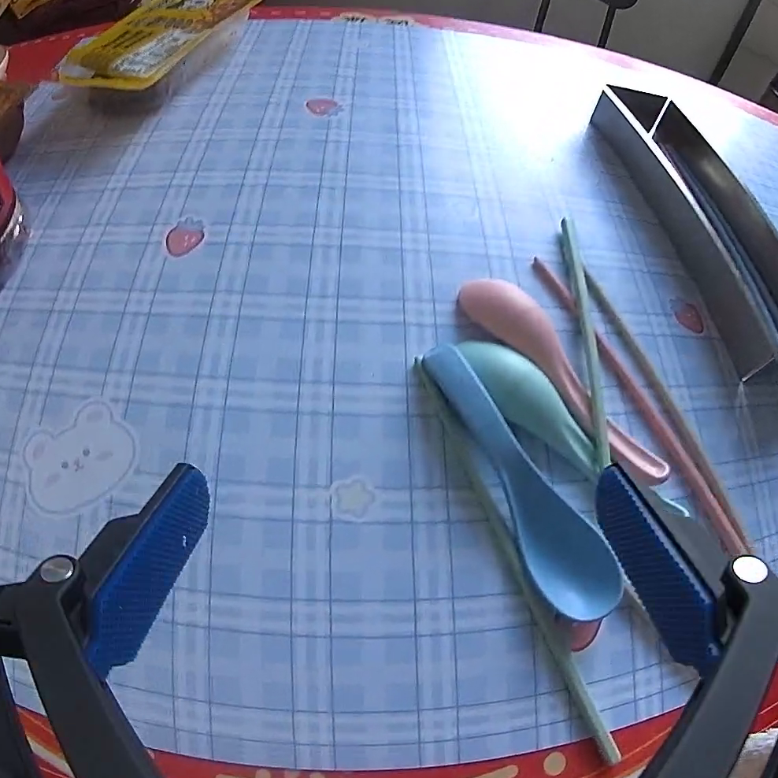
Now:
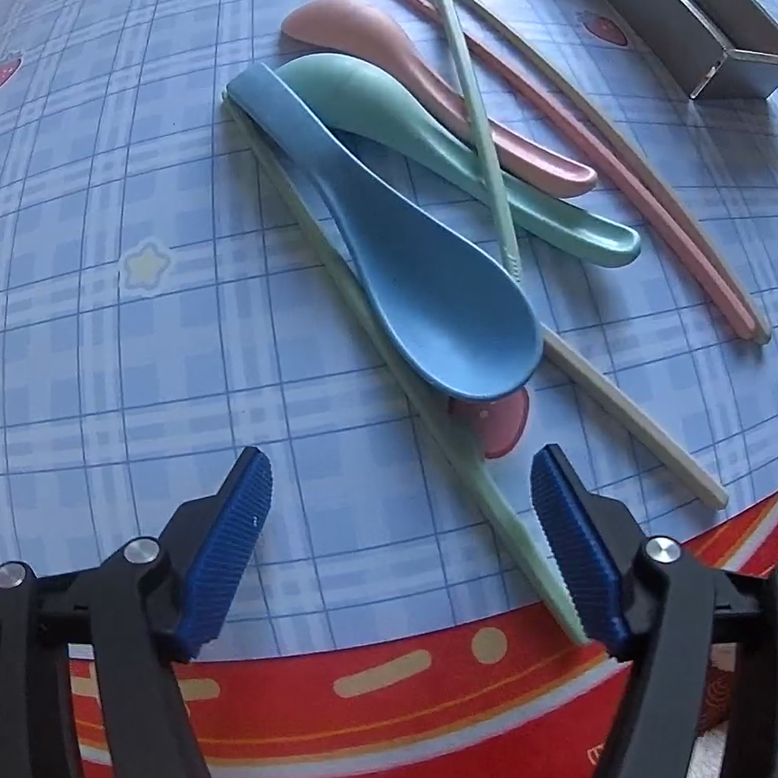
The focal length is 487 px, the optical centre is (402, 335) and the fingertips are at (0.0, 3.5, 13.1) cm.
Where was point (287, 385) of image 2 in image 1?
[457, 599]
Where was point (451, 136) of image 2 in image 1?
[581, 433]
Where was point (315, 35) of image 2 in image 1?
[491, 323]
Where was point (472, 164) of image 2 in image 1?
[591, 456]
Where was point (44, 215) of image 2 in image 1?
[253, 424]
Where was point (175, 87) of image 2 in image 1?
[371, 335]
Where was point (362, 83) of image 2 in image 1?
[532, 388]
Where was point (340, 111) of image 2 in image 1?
[512, 407]
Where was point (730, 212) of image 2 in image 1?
[752, 479]
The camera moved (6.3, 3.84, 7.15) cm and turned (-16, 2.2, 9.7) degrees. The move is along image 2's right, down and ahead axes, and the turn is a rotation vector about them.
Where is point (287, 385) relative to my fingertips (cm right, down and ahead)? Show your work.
In image 1: (457, 599)
Lens distortion: too large to triangulate
Estimated depth ≈ 13.7 cm
Right of the camera = (x − centre x) × depth ÷ focal length = (287 − 402) × 13.7 ÷ 487 = -3.2 cm
Down from the camera = (y − centre y) × depth ÷ focal length = (385 − 335) × 13.7 ÷ 487 = 1.4 cm
From the fingertips = (right, down, depth) − fingertips = (-3.2, 1.4, 13.7) − (0.0, 3.5, 13.1) = (-3.2, -2.1, 0.6) cm
Is that point where the fingertips would close? maybe
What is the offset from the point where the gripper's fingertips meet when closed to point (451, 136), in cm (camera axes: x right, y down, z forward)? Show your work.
In image 1: (581, 433)
Lens distortion: too large to triangulate
Estimated depth ≈ 15.7 cm
Right of the camera ≈ 1.7 cm
Down from the camera ≈ -6.8 cm
From the fingertips = (right, down, depth) − fingertips = (1.7, -6.8, 15.7) − (0.0, 3.5, 13.1) = (1.7, -10.3, 2.6) cm
Is that point where the fingertips would close? no
